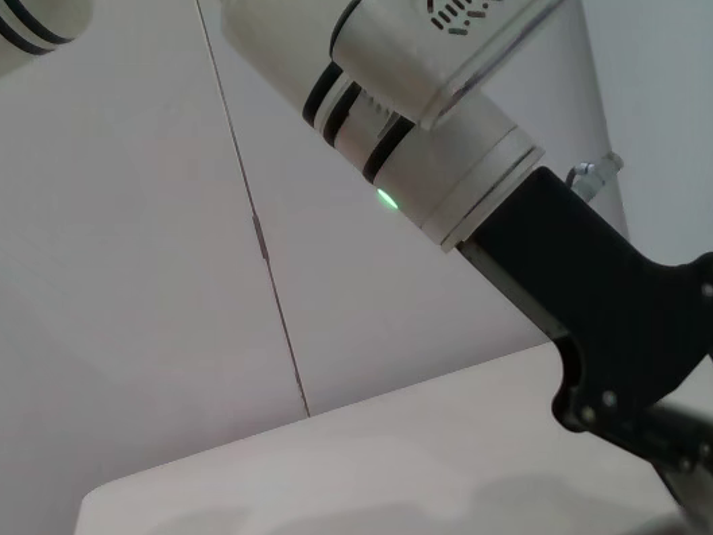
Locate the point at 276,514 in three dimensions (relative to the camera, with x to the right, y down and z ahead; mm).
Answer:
(-58, 180, 591)

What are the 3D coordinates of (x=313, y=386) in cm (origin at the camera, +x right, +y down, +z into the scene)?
(-4.2, 11.7, 79.7)

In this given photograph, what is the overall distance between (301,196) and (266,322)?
12.5 centimetres

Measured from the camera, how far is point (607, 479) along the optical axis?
1.718ft

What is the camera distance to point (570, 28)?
0.80m

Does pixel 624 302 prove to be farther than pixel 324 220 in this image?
No

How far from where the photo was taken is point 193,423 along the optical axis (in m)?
0.78

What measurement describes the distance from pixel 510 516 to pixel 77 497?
0.45 metres

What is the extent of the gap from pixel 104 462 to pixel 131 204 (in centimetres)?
24.7

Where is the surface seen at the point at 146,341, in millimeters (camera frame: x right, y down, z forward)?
(-197, 69, 758)

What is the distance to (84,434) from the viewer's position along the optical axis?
0.76 m

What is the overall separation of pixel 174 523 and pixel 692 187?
0.51 meters

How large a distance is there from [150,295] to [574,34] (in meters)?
0.47

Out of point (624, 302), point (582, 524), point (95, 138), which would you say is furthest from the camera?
point (95, 138)

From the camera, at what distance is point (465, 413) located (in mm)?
697

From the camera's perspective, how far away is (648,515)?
0.47 meters

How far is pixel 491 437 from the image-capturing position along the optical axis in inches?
24.87

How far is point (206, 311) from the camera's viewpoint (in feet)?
2.51

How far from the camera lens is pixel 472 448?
620 mm

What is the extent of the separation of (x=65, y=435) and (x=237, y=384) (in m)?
0.17

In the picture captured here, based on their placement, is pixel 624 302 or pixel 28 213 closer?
pixel 624 302

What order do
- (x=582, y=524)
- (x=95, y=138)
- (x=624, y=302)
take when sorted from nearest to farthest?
1. (x=624, y=302)
2. (x=582, y=524)
3. (x=95, y=138)

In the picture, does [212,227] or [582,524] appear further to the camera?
[212,227]
